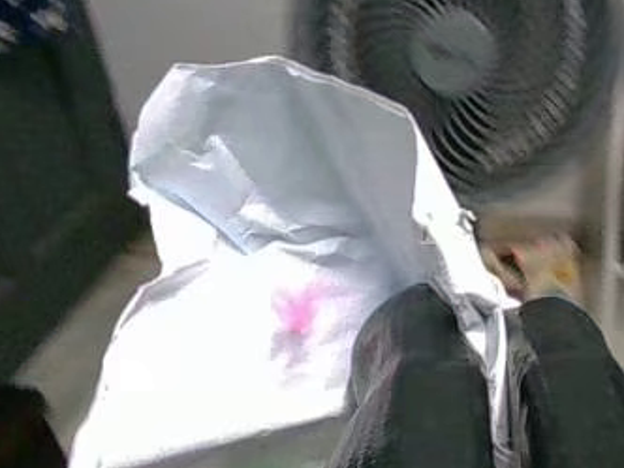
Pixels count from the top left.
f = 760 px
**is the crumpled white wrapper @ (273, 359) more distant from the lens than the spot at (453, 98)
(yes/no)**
No.

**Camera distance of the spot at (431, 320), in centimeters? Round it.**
8 centimeters.

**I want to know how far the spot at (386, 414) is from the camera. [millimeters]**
67 millimeters.

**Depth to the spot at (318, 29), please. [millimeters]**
607 millimeters.

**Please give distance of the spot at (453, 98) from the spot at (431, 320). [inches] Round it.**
21 inches.

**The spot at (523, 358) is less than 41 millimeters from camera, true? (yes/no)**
No.

